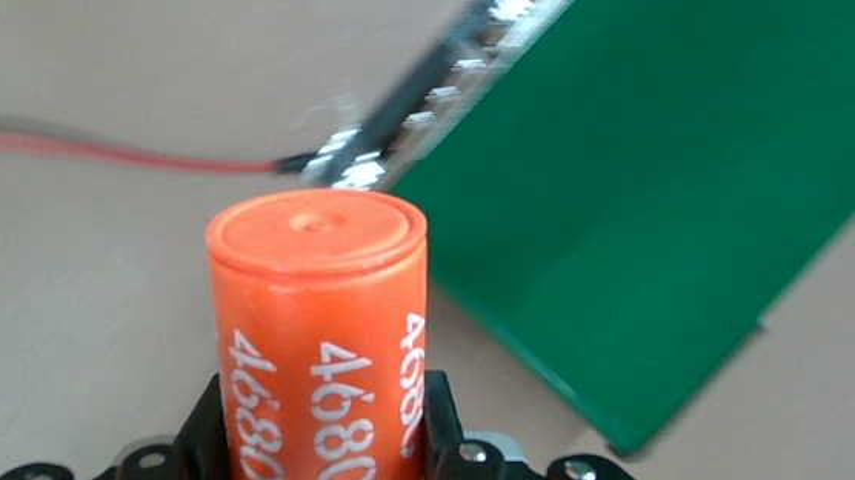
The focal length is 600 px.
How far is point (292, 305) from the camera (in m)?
0.10
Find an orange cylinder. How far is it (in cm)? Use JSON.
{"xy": [317, 271], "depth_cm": 10.5}
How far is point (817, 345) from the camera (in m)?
0.32
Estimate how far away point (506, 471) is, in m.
0.11
